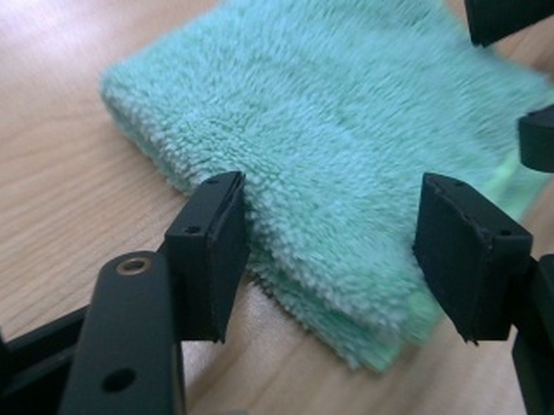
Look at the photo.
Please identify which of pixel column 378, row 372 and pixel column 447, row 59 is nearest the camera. pixel column 378, row 372
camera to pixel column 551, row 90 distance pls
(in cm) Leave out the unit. 14
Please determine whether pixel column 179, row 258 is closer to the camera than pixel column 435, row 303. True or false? True
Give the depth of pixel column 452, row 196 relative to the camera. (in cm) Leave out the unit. 8
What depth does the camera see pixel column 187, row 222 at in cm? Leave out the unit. 8
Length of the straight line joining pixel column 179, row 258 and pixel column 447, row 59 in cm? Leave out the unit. 12
